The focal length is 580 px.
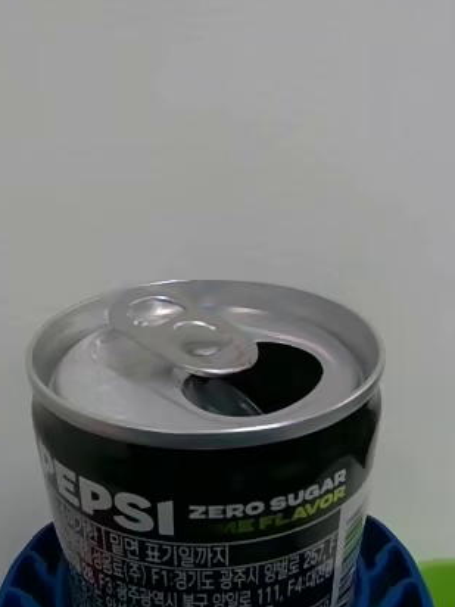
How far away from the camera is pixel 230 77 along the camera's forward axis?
0.749ft

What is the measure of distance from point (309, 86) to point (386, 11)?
0.054m

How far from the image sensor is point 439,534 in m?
0.351

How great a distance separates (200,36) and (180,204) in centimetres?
6.3

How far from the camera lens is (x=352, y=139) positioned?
0.838 feet

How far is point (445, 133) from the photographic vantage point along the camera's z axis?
0.283 meters

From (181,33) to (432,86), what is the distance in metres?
0.125

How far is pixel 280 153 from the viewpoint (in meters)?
0.241

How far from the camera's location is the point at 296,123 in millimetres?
242

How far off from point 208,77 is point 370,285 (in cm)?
11.9

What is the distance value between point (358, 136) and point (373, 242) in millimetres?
48

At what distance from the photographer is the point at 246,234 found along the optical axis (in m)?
0.242

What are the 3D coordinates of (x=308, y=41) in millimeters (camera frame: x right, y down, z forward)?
(33, -107, 241)

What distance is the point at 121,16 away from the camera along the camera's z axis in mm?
212

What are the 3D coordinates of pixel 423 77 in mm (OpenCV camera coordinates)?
(90, -104, 272)

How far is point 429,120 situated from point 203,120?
0.116m

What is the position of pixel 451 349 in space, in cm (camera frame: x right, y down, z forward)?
(12.3, 2.6, 31.8)

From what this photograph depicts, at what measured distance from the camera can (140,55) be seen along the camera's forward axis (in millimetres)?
216

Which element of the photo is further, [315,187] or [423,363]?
[423,363]

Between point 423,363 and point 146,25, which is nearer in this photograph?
point 146,25
